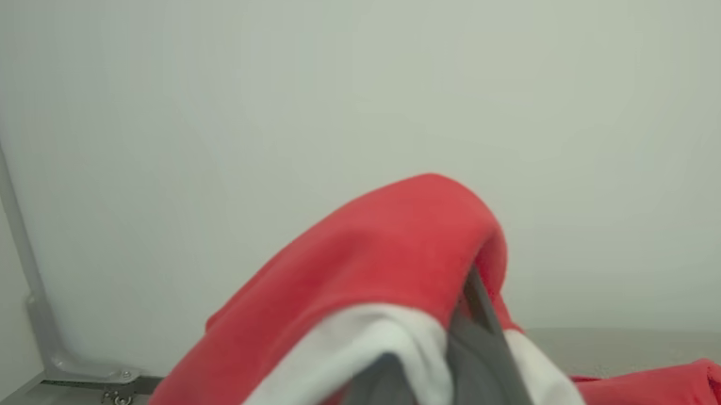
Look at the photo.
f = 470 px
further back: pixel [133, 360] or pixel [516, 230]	Pixel [133, 360]
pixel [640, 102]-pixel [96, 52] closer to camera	Pixel [640, 102]
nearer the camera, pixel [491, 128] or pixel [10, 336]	Pixel [491, 128]
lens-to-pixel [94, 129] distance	0.937 metres
